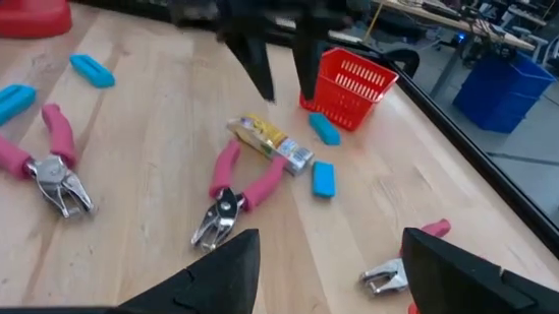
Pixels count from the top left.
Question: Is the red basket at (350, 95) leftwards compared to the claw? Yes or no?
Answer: no

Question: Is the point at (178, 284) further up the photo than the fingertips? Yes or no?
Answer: no

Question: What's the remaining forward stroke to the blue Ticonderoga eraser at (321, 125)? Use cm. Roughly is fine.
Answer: 33 cm

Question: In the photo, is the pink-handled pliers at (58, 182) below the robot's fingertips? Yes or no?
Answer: no

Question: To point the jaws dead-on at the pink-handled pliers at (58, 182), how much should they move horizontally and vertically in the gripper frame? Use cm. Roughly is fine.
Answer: left: 19 cm / down: 3 cm

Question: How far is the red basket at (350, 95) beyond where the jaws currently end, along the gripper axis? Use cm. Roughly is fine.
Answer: 33 cm

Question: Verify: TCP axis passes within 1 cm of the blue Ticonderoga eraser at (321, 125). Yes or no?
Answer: no

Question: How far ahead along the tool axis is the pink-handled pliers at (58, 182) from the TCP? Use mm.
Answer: 128 mm

